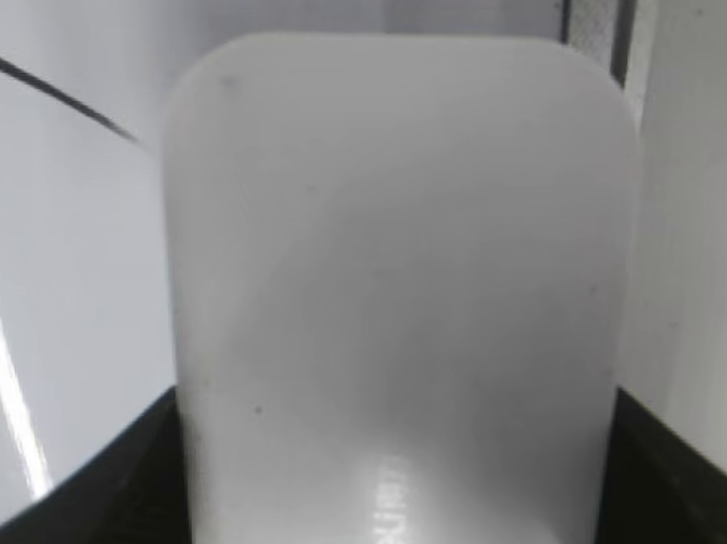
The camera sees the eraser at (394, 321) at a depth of 10.1 centimeters.
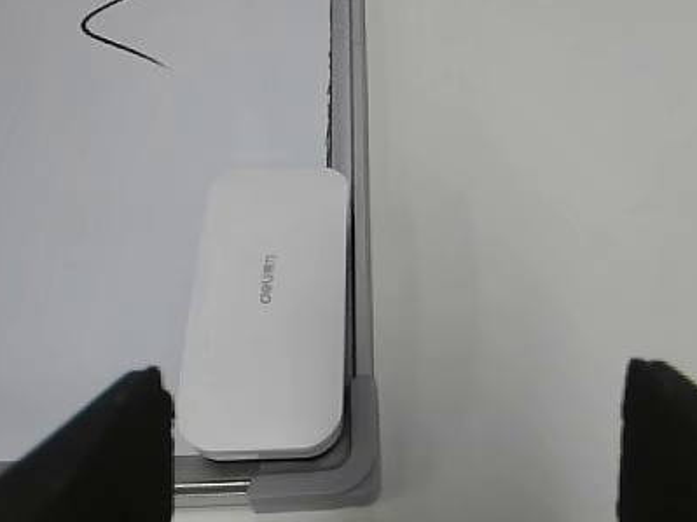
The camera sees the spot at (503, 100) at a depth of 43.2 centimeters.
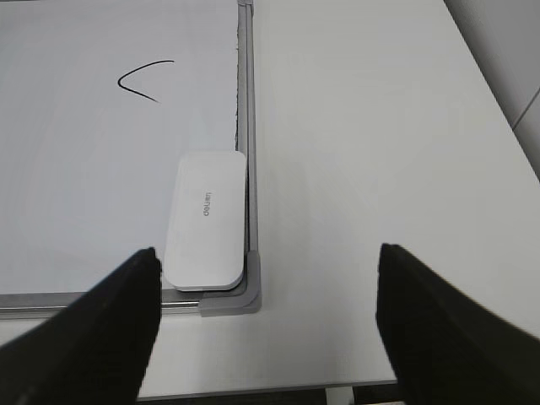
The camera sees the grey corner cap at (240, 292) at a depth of 31.5 centimeters.
